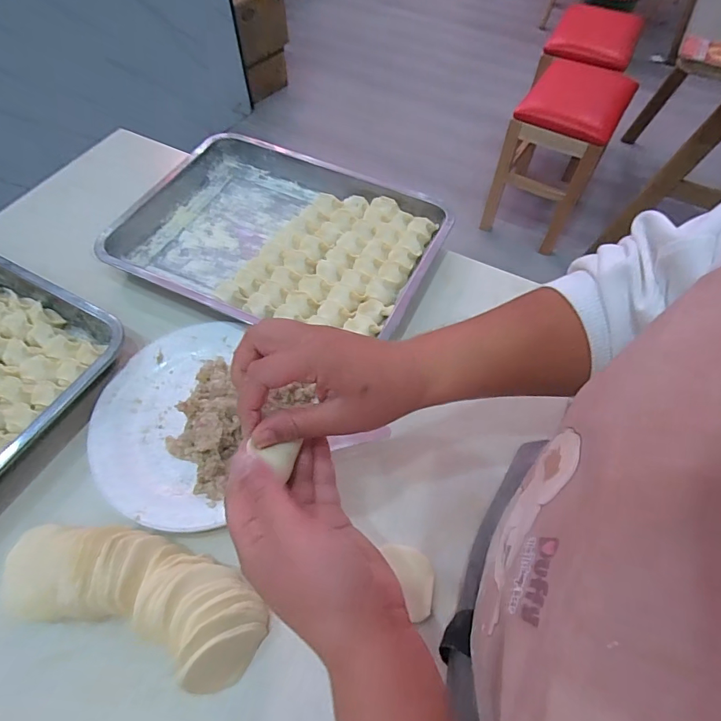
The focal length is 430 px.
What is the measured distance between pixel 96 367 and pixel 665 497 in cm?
49.5

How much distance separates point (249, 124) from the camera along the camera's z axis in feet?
6.685

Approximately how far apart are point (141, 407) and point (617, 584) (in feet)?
1.485

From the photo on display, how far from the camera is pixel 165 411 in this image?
1.503ft

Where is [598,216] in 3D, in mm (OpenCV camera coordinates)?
(960, -582, 1744)

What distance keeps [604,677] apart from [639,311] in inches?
8.48

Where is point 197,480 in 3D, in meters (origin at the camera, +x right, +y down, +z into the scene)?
(-0.156, 0.115, 0.414)

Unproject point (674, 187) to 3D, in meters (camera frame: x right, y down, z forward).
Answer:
(0.841, -0.462, 1.157)

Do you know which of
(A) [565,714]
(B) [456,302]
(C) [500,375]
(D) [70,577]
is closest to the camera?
(A) [565,714]

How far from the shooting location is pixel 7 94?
1.277 metres

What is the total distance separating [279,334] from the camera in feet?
0.905

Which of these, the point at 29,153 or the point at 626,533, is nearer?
the point at 626,533

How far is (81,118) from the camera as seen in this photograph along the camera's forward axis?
1.459 m

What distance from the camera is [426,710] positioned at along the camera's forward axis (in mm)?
204

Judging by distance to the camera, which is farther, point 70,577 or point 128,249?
point 128,249

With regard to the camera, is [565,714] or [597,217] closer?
[565,714]

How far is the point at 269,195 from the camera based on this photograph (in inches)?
25.52

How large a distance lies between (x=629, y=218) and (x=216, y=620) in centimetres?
138.7

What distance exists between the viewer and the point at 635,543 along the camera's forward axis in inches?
5.44

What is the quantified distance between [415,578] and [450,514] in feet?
0.224

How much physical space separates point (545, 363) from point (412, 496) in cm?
19.4

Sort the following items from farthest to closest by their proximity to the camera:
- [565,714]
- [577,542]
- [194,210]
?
[194,210] → [577,542] → [565,714]

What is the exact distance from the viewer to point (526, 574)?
0.629 ft
